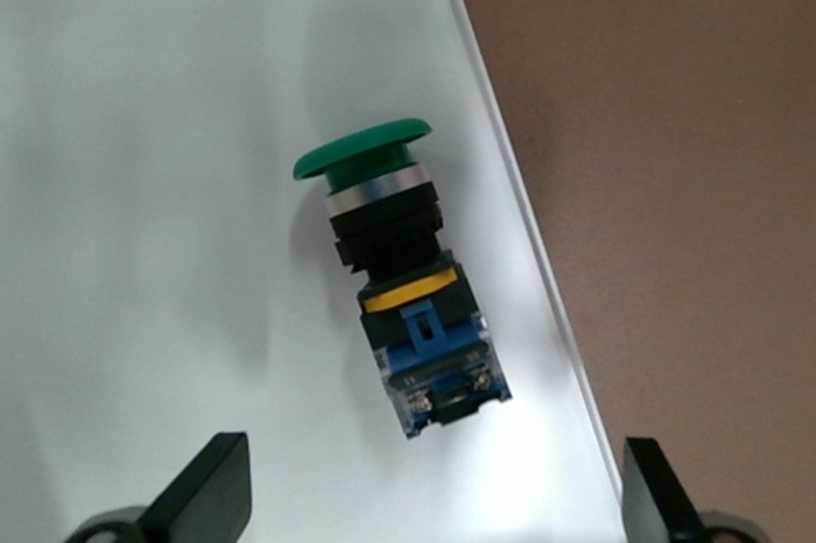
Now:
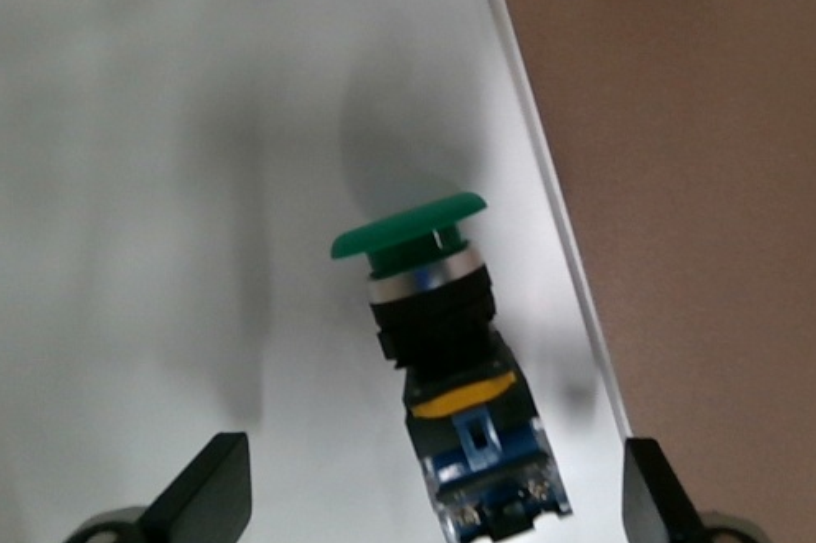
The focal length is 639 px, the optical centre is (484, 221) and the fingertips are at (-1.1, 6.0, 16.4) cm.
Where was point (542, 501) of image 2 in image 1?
[485, 389]
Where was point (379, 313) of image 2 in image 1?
[336, 225]
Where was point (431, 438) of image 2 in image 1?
[383, 331]
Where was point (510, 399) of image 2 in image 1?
[453, 295]
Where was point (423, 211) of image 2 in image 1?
[373, 132]
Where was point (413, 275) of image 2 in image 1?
[364, 187]
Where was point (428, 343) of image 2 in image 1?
[379, 248]
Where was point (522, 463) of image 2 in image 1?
[465, 352]
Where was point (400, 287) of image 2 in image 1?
[353, 198]
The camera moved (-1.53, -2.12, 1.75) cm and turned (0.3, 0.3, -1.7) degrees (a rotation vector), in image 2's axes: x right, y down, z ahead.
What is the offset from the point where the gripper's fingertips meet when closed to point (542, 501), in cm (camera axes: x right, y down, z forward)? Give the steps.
Same point in image 1: (485, 389)
Lens distortion: small
With the camera's turn undone = (485, 389) rotated by (-0.3, -0.3, 1.7) degrees = (477, 392)
Shift in y = 392 - 501 = -109 px
Pixels from centre = 392 - 221 = 171 px
Depth = (focal length * move down - pixels from centre * move ahead) / shift = (639 * (-2.12) - 171 * 1.75) / (-109) = (-1354.68 - 299.25) / (-109) = -1653.93 / (-109) = 15.2 cm
Right of the camera = (x - centre x) * depth / focal length = (542 - 484) * 15.2 / 639 = 1.4 cm
Down from the camera = (y - centre y) * depth / focal length = (501 - 221) * 15.2 / 639 = 6.7 cm
From the fingertips = (right, down, depth) - fingertips = (1.4, 6.7, 15.2) - (-1.1, 6.0, 16.4) = (2.5, 0.7, -1.2) cm
Between the fingers? maybe
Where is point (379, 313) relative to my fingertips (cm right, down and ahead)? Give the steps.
Same point in image 1: (336, 225)
Lens distortion: small
With the camera's turn undone = (336, 225) rotated by (-0.3, -0.3, 1.7) degrees = (332, 224)
Shift in y = 224 - 313 = -89 px
Pixels from centre = 224 - 221 = 3 px
Depth = (focal length * move down - pixels from centre * move ahead) / shift = (639 * (-2.12) - 3 * 1.75) / (-89) = (-1354.68 - 5.25) / (-89) = -1359.93 / (-89) = 15.3 cm
Right of the camera = (x - centre x) * depth / focal length = (379 - 484) * 15.3 / 639 = -2.5 cm
Down from the camera = (y - centre y) * depth / focal length = (313 - 221) * 15.3 / 639 = 2.2 cm
From the fingertips = (right, down, depth) - fingertips = (-2.5, 2.2, 15.3) - (-1.1, 6.0, 16.4) = (-1.4, -3.8, -1.1) cm
Between the fingers? no
